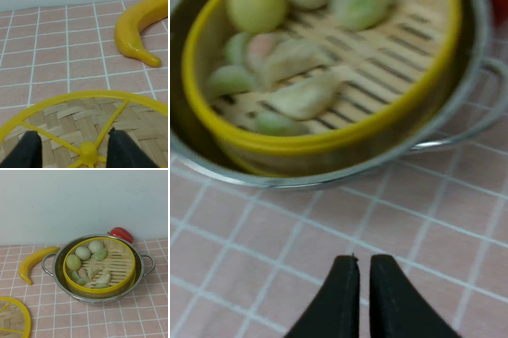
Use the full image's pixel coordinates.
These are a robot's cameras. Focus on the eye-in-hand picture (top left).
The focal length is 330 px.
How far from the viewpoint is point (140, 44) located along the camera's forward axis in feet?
1.34

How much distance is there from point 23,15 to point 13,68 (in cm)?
14.4

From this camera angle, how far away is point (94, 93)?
364 mm

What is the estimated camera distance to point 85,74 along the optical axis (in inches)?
15.73

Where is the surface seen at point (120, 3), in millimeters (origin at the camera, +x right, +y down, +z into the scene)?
(58, -130, 534)

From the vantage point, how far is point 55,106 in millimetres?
350

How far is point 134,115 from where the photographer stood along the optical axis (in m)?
0.33

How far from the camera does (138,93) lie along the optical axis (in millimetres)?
366

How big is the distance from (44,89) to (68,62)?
0.186 ft

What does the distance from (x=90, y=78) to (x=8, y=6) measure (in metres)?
0.24

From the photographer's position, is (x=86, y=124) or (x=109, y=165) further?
(x=86, y=124)

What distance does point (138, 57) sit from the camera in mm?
405

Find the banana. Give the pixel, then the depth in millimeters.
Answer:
[146,22], 458 millimeters

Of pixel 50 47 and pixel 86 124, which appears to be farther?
pixel 50 47

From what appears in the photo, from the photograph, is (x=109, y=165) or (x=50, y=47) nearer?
(x=109, y=165)

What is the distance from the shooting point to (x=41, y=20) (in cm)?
51.6

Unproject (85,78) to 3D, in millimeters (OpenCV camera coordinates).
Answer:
(2, -6, 393)

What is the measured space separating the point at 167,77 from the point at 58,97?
0.13m
